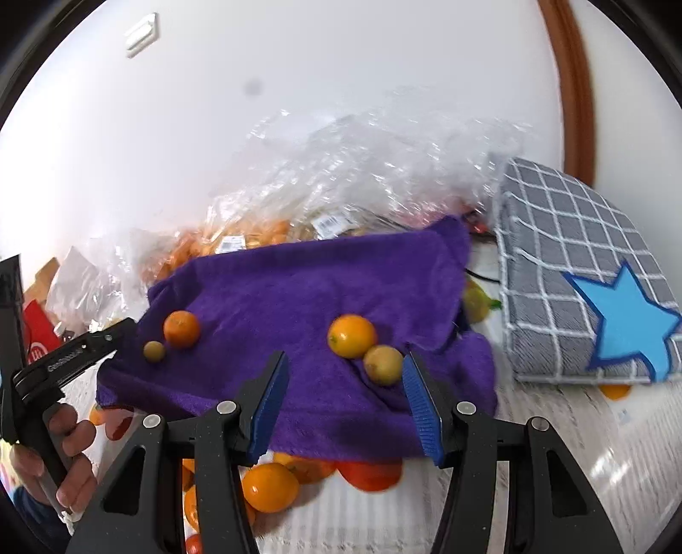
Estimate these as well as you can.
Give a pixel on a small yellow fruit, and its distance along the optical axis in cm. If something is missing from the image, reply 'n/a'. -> (382, 365), 16 centimeters
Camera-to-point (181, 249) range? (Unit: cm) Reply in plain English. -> Depth: 39 centimeters.
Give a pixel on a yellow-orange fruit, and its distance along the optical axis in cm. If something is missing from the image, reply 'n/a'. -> (352, 336), 18 centimeters
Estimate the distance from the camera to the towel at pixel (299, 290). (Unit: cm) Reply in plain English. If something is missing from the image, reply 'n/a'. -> Its depth is about 28 centimeters.
